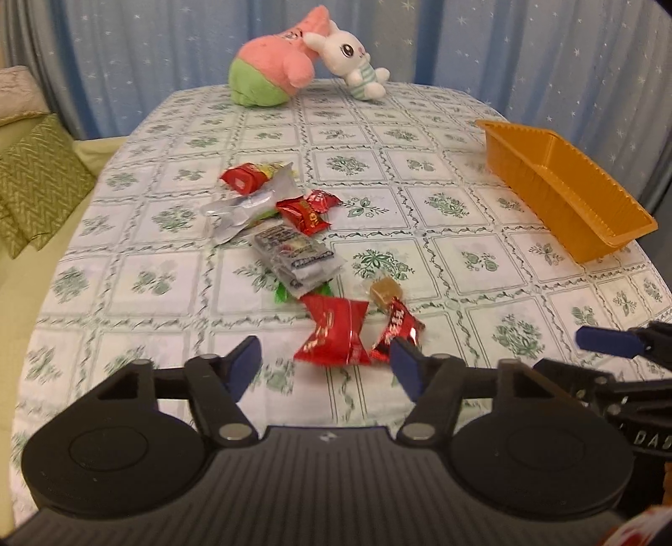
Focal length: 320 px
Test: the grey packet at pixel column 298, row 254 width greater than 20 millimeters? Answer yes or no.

Yes

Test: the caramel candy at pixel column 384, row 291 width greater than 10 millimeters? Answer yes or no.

Yes

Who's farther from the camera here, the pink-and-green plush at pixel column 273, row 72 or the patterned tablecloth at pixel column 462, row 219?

The pink-and-green plush, I'd say.

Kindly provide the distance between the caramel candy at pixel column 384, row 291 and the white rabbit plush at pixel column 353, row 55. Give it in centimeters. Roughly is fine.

About 47 centimeters apart.

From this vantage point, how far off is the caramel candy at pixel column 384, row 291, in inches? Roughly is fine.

It's about 9 inches away.

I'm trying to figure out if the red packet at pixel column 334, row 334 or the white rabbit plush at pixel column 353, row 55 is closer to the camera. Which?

The red packet is nearer.

